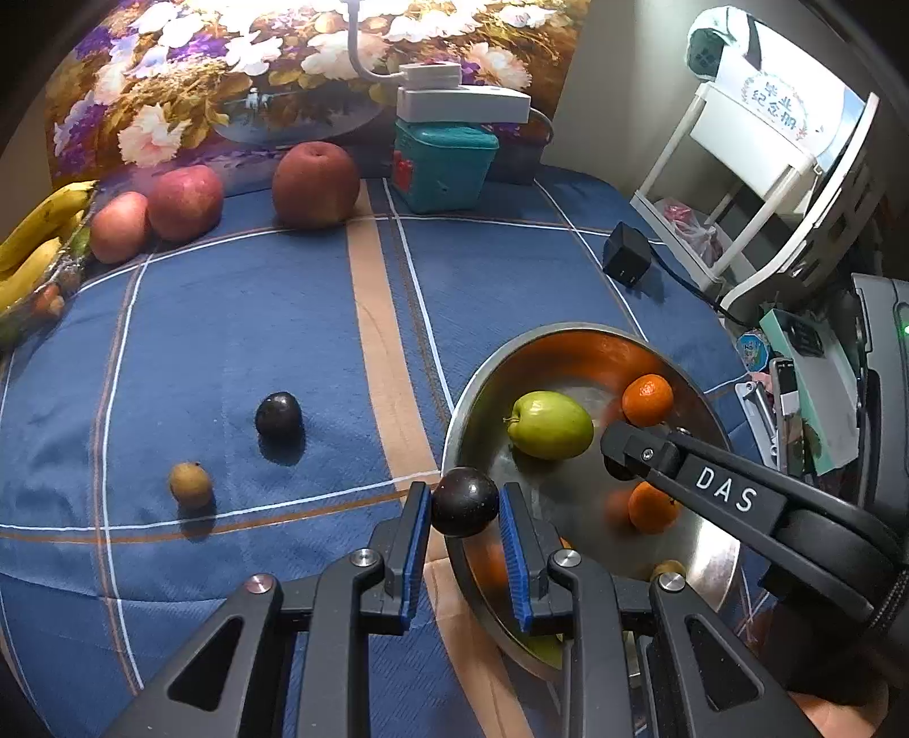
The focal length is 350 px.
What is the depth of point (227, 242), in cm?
22.7
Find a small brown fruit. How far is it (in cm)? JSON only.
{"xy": [190, 483], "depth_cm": 13.2}
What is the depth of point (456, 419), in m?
0.17
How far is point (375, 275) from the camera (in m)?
0.24
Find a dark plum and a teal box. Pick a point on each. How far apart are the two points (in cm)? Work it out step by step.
Dark plum: pixel (465, 501), depth ≈ 11.5 cm
Teal box: pixel (440, 165), depth ≈ 25.1 cm
Gap in the image plane ≈ 23.7 cm
Depth gap = 25.1 - 11.5 = 13.6 cm
Straight-line distance = √(gap in the image plane² + depth gap²) = √(23.7² + 13.6²) = 27.3 cm
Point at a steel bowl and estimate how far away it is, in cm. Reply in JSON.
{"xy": [472, 397], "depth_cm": 18.0}
